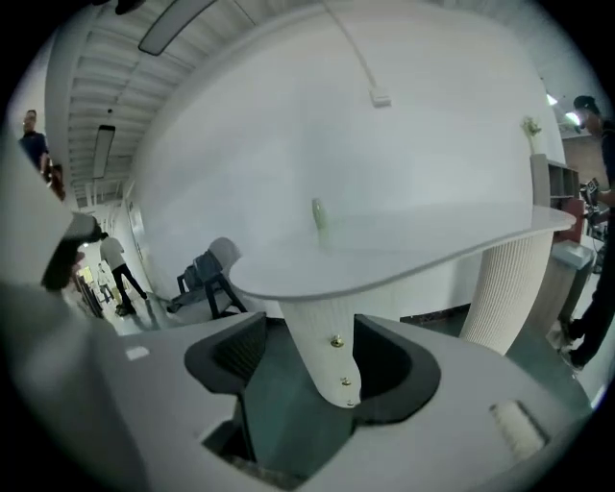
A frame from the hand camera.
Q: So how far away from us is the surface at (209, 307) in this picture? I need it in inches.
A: 27.9 inches.
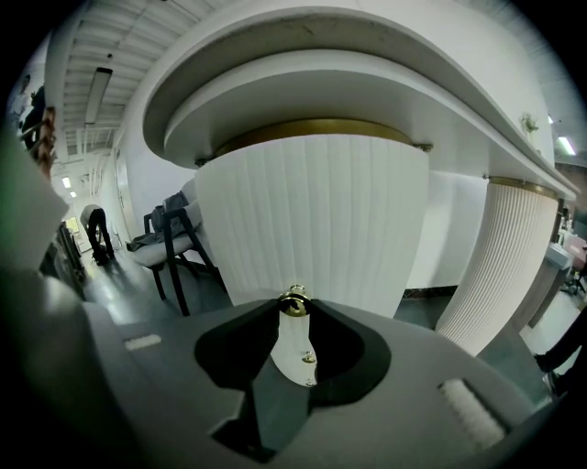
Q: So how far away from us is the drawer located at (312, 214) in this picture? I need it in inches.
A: 3.8 inches.
